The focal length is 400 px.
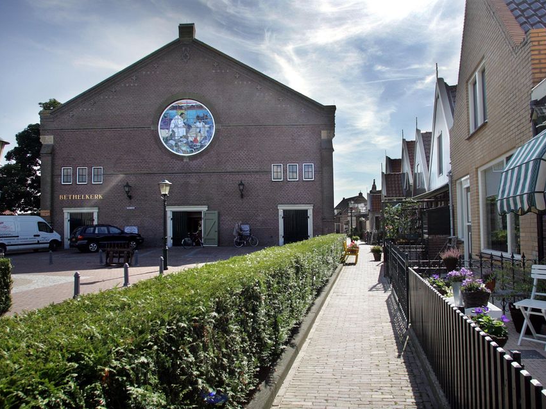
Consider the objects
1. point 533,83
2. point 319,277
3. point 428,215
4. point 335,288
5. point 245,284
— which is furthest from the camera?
point 428,215

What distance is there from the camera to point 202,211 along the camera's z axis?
29067 mm

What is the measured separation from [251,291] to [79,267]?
1633 cm

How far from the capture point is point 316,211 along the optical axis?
1130 inches

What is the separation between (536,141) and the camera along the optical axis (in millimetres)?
5460

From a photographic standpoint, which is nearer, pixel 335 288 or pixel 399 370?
pixel 399 370

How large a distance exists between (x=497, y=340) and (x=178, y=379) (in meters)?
3.60

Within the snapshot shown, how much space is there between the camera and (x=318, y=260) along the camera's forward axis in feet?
32.5

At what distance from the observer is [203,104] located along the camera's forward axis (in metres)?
30.0

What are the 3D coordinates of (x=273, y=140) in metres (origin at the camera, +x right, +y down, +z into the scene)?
(0.05, -4.68, 29.38)

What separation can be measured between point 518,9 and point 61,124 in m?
30.2

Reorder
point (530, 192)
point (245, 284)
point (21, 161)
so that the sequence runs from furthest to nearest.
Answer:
point (21, 161), point (530, 192), point (245, 284)

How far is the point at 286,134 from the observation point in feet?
96.7

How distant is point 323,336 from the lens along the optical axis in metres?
7.11

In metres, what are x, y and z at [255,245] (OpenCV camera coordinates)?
(-1.22, 2.92, 28.32)

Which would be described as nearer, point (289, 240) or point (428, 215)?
point (428, 215)

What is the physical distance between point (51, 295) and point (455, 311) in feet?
36.7

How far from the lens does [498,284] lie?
8.17 m

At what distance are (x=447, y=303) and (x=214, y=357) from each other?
2.29 meters

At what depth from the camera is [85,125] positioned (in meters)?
30.1

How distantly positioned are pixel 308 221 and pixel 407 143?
12399mm

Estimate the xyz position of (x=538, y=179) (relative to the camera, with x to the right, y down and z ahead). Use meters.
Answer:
(3.31, -0.31, 4.91)
